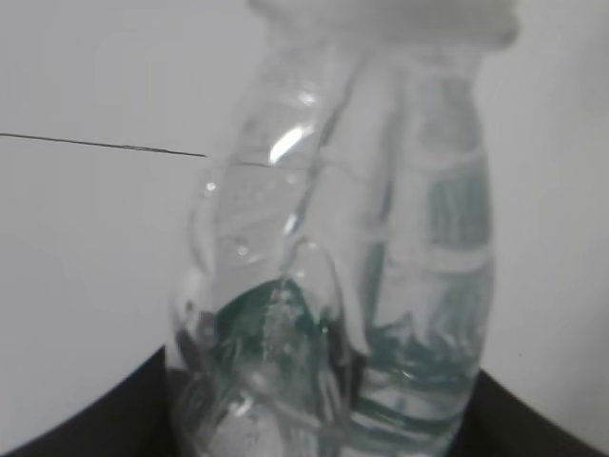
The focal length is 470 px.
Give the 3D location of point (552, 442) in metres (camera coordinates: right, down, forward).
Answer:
(0.036, 0.033, 0.069)

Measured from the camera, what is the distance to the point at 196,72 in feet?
0.860

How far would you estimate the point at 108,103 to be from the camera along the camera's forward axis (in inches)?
9.81

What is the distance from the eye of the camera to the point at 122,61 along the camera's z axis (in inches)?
9.98

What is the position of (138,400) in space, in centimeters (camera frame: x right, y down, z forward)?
(-2.8, 3.1, 7.8)

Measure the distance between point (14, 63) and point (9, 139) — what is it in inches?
1.60

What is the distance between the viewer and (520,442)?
0.228 ft

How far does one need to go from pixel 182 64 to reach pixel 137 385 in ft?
0.703

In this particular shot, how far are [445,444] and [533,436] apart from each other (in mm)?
20

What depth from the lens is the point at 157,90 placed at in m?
0.255

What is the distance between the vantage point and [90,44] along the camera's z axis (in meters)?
0.253

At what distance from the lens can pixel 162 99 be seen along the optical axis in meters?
0.256

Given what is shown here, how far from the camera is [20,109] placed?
0.244 meters

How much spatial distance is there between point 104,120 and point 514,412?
0.237 metres

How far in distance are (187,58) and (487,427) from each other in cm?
24.3

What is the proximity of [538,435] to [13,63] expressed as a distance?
0.281 meters

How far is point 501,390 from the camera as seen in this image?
0.274ft

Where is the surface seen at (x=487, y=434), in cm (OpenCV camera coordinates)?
(2.7, 3.3, 7.2)
